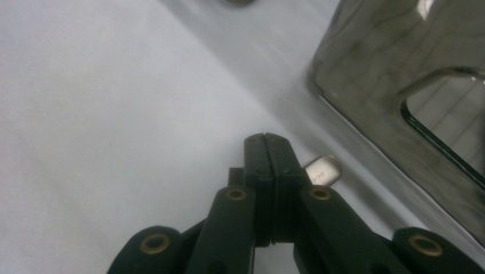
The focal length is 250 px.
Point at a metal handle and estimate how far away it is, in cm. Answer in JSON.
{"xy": [324, 169], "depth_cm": 11.0}
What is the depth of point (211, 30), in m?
0.125
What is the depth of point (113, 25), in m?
0.126
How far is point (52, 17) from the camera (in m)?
0.128
